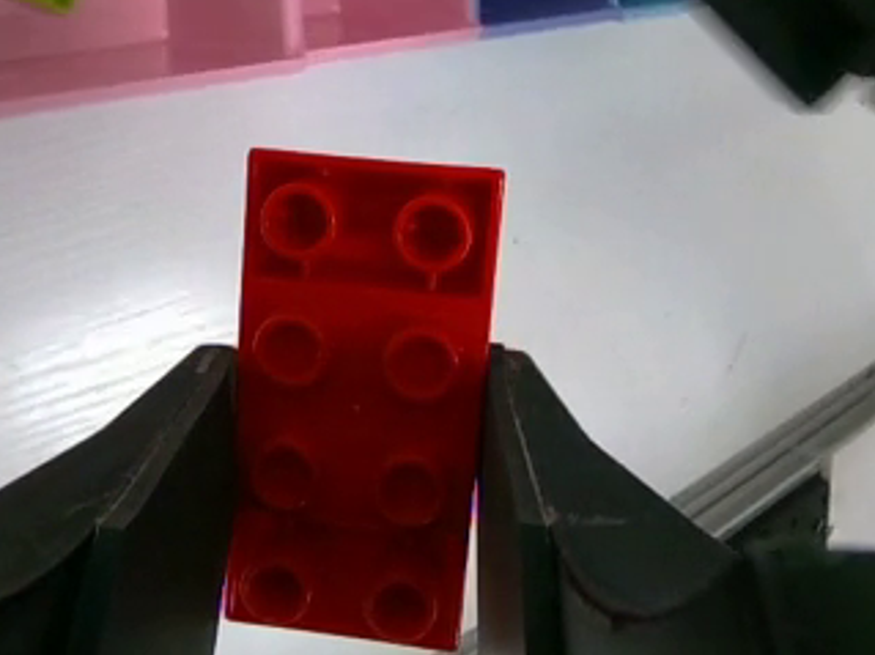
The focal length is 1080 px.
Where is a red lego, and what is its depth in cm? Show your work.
Position in the image: (371, 256)
Edges: (338, 634), (378, 164)
Span in the image = √((378 − 338)² + (634 − 164)²) = 472 px
Actual span ≈ 6.1 cm
Distance from the camera = focal length × actual span / span in the image = 1080 × 6.1 / 472 = 14.0 cm
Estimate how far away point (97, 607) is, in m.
0.079
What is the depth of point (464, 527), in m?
0.138
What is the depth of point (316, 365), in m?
0.134
